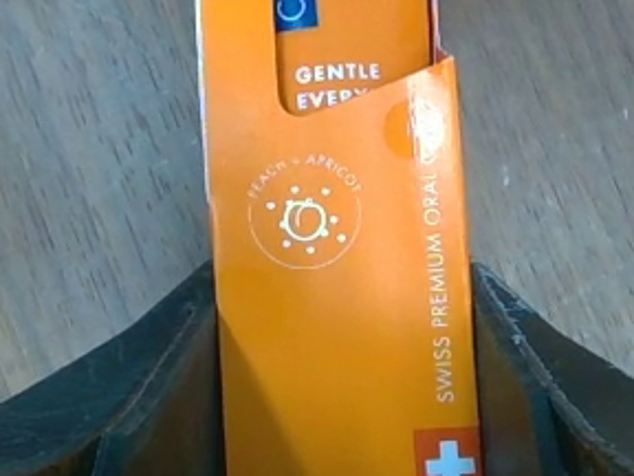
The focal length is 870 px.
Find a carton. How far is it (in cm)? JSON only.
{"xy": [326, 142], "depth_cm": 12.2}
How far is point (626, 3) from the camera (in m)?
0.158
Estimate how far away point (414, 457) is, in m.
0.116
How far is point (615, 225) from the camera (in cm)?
15.5
